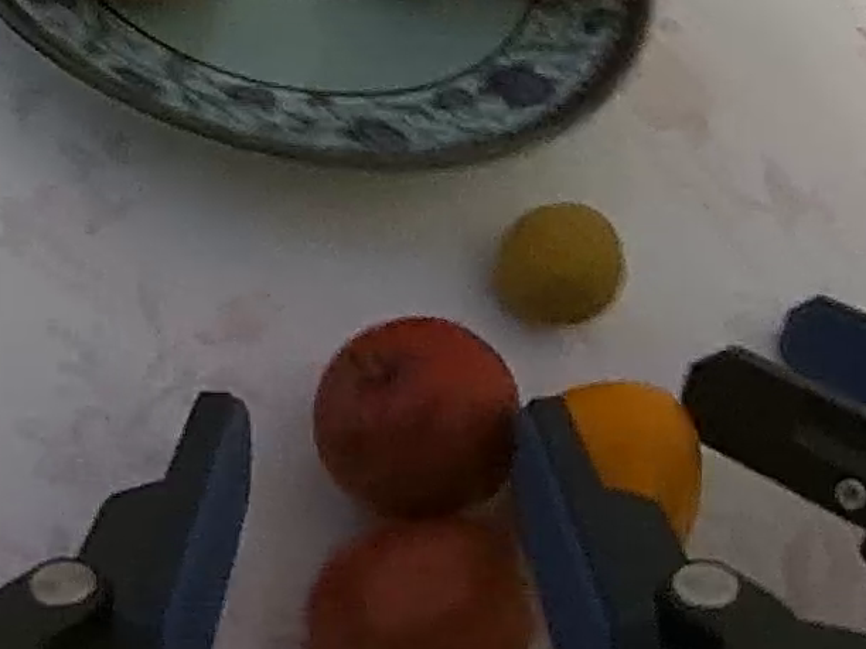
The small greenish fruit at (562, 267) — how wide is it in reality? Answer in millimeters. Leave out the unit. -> 24
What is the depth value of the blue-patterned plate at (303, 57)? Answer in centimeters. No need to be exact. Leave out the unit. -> 17
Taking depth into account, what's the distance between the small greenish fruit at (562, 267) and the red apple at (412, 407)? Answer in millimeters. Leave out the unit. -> 54
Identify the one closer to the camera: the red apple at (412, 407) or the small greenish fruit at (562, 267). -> red apple
